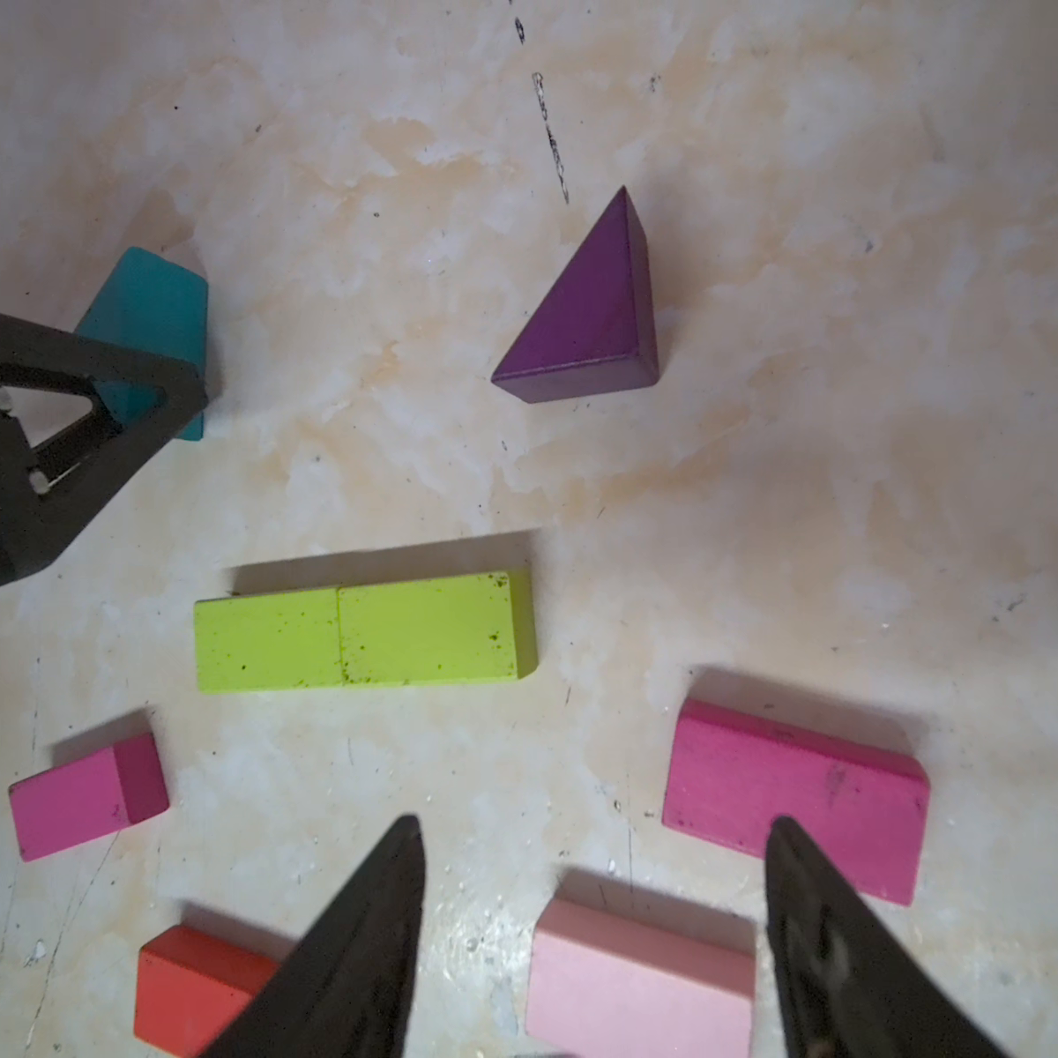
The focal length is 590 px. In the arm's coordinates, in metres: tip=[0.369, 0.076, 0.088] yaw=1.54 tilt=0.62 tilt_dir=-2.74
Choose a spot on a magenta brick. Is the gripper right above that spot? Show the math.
Magenta brick: at (797, 795)
Spot straight below the gripper: (665, 737)
Offset right in the image ~ 0.035 m
Offset up in the image ~ -0.008 m
Image right, in the arm's axes = (cos(yaw), sin(yaw)) = (cos(1.54), sin(1.54)) = (0.031, 1.000)
Image up, in the arm's axes = (-sin(yaw), cos(yaw)) = (-1.000, 0.031)
Move = offset right * image right + offset up * image up = 0.035 * (0.031, 1.000) + (-0.008) * (-1.000, 0.031) = (0.009, 0.035) m
Goal = tip + move = (0.369, 0.076) + (0.009, 0.035) = (0.378, 0.111) m
Distance to move = sqrt(0.009**2 + 0.035**2) = 0.036 m
Lined up (within 0.02 m)? 0.036 >= 0.02, so no
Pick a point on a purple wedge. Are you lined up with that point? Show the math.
Purple wedge: at (594, 310)
Spot straight below the gripper: (665, 737)
Offset right in the image ~ -0.012 m
Offset up in the image ~ 0.106 m
Image right, in the arm's axes = (cos(yaw), sin(yaw)) = (cos(1.54), sin(1.54)) = (0.031, 1.000)
Image up, in the arm's axes = (-sin(yaw), cos(yaw)) = (-1.000, 0.031)
Move = offset right * image right + offset up * image up = -0.012 * (0.031, 1.000) + 0.106 * (-1.000, 0.031) = (-0.106, -0.009) m
Goal = tip + move = (0.369, 0.076) + (-0.106, -0.009) = (0.263, 0.067) m
Distance to move = sqrt((-0.106)**2 + (-0.009)**2) = 0.106 m
Lined up (within 0.02 m)? 0.106 >= 0.02, so no
